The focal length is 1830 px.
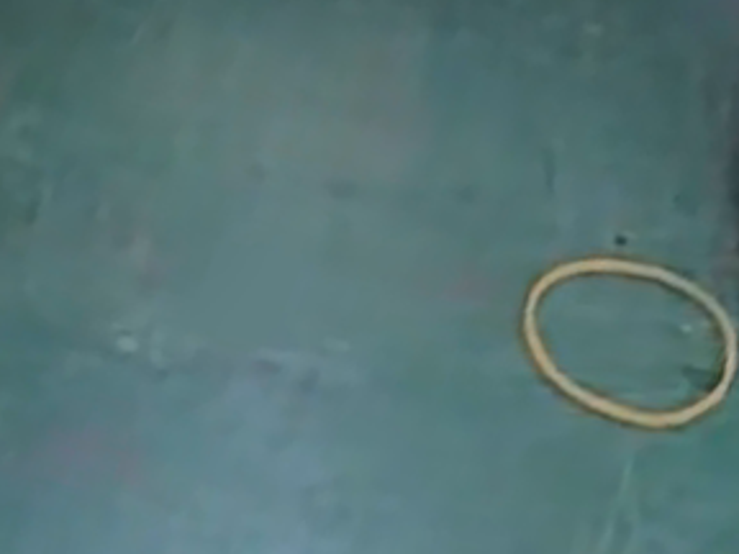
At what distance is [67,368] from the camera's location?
360mm

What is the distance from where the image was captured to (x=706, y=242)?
40.9cm

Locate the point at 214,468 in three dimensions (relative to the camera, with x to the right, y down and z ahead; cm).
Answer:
(-3.0, 3.7, 35.1)

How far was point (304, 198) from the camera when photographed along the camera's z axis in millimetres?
403

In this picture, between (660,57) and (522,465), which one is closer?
(522,465)

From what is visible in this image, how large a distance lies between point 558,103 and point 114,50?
10.7 cm

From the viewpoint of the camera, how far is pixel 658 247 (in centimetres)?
40.9

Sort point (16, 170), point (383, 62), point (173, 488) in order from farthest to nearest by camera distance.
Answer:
point (383, 62) → point (16, 170) → point (173, 488)

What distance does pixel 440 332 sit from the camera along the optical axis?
15.11 inches

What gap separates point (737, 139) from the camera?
43.7cm

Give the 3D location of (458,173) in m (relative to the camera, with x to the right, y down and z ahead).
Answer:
(0.020, -0.024, 0.417)

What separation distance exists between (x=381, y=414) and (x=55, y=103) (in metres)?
0.11

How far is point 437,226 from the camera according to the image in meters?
0.41

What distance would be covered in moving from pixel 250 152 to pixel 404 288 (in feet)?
0.17

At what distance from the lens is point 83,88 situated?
419 millimetres

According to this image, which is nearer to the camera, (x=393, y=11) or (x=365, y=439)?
(x=365, y=439)

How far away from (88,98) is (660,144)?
0.13 meters

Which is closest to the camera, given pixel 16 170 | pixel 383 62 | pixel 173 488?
pixel 173 488

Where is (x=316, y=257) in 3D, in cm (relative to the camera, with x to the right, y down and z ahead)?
(-1.1, -0.4, 39.3)

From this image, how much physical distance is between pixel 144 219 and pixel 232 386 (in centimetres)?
5.0

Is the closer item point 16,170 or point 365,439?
point 365,439

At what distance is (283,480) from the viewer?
1.153 feet

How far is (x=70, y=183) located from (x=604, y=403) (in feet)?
0.41
